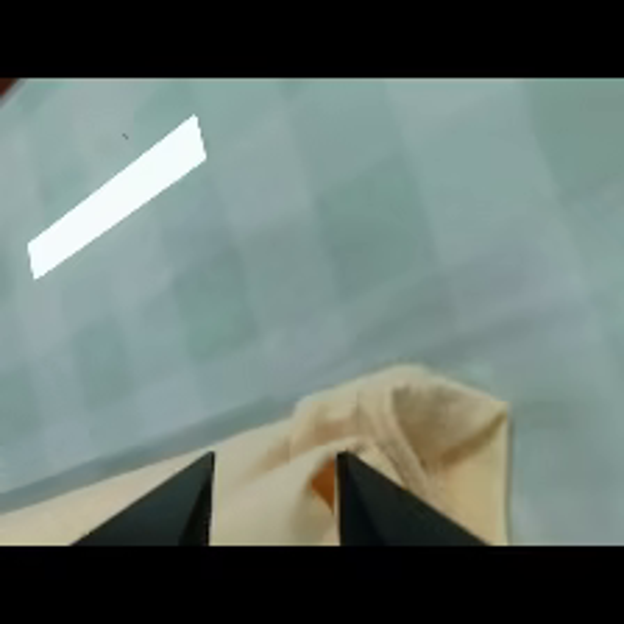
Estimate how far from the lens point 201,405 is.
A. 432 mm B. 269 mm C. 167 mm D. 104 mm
B
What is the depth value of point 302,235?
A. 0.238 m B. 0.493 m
A
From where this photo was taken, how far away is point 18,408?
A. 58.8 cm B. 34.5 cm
B
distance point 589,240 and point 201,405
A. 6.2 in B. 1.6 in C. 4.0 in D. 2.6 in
A
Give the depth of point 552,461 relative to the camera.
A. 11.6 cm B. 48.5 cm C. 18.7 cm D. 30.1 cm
C
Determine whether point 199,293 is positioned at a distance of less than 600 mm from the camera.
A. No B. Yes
B
